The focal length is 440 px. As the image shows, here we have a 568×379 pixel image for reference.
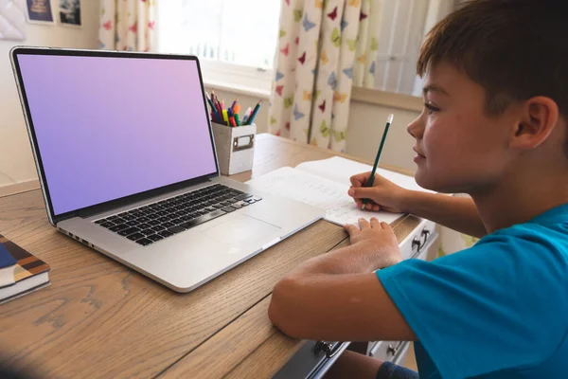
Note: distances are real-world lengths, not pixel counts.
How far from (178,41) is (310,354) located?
8.03 ft

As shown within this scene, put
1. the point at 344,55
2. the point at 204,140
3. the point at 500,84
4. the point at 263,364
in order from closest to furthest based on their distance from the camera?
the point at 263,364, the point at 500,84, the point at 204,140, the point at 344,55

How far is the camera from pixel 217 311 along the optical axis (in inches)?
21.5

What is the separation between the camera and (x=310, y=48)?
1.84 m

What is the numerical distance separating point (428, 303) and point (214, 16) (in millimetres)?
2354

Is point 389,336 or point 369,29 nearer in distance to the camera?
point 389,336

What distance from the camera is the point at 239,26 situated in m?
2.43

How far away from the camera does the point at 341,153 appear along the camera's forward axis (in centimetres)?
139

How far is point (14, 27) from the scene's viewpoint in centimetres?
218

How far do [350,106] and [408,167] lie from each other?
372mm

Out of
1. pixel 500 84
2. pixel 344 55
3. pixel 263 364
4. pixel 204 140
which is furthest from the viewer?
pixel 344 55

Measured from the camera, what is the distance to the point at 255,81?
2.45 metres

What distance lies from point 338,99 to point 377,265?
4.19ft

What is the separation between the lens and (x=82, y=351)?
45 centimetres

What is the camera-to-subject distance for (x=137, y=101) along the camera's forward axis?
0.82m

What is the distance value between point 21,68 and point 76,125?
0.11m

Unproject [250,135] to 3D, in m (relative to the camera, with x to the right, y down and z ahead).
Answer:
(-0.08, -0.13, 1.09)

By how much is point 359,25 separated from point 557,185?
1399 millimetres

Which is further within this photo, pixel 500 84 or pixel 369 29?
pixel 369 29

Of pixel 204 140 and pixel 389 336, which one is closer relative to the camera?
pixel 389 336

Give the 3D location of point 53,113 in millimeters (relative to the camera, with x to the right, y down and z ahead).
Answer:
(-354, -117, 674)

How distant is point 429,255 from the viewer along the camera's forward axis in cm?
200

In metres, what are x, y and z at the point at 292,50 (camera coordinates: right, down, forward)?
(0.04, -0.61, 1.94)
